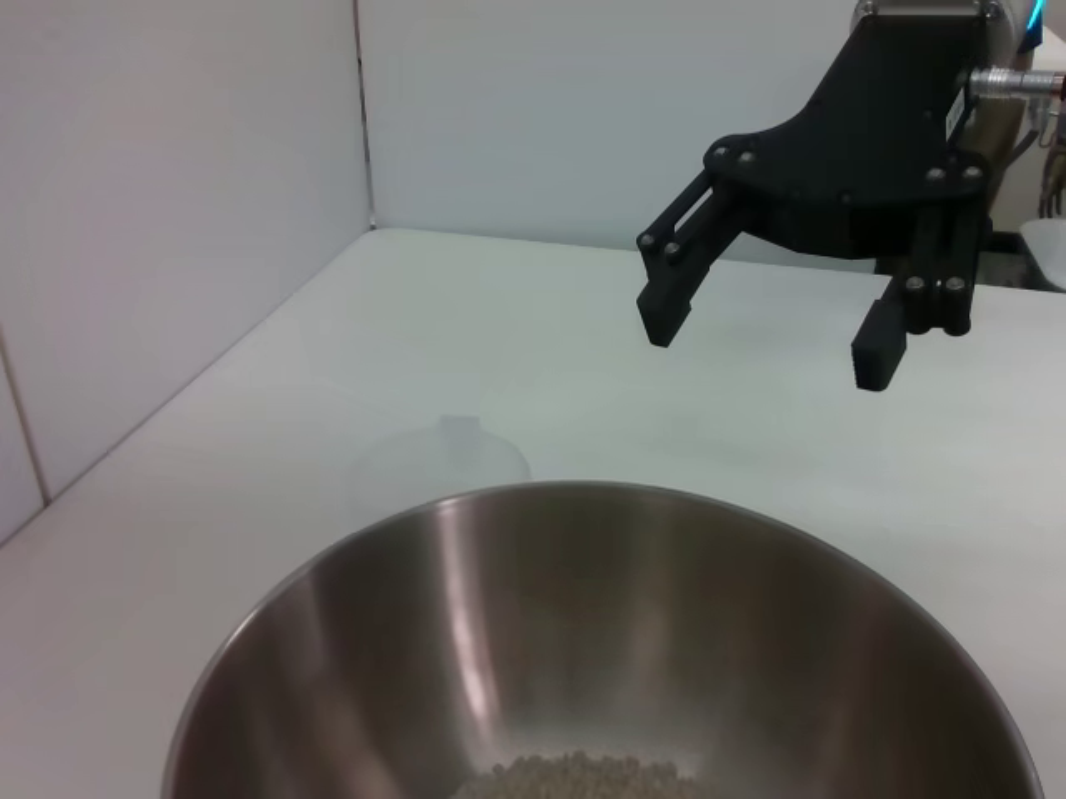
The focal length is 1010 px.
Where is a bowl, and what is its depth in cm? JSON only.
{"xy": [497, 625], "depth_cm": 36.7}
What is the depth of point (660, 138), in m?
0.753
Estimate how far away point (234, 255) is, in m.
0.639
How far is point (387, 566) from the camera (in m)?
0.343
